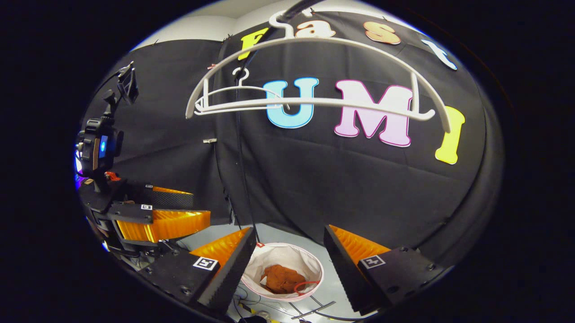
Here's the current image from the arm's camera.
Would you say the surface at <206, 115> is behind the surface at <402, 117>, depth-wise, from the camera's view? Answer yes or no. Yes.
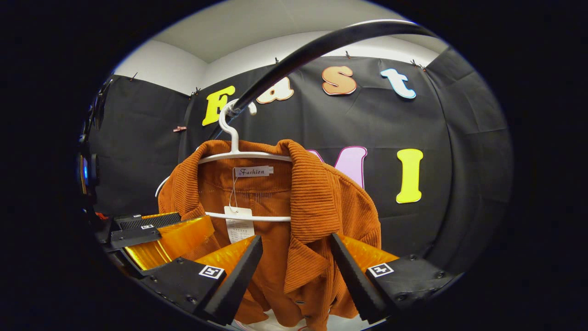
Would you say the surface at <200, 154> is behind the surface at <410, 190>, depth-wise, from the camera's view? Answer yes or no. No.
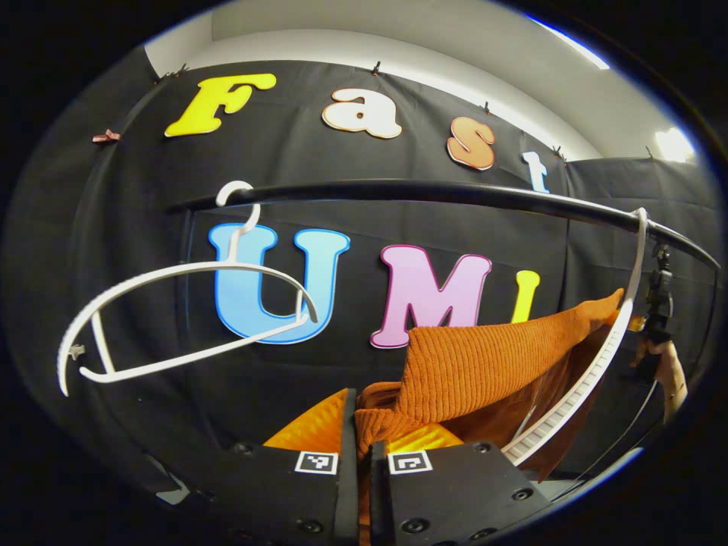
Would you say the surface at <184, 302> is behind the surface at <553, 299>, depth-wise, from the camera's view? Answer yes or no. No.
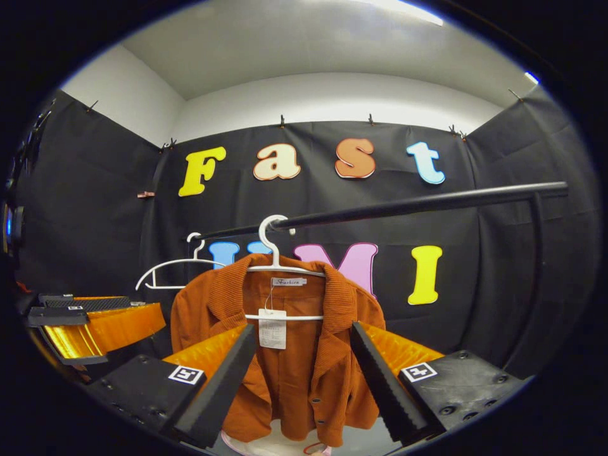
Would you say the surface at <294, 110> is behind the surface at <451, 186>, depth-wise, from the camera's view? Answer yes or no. Yes.
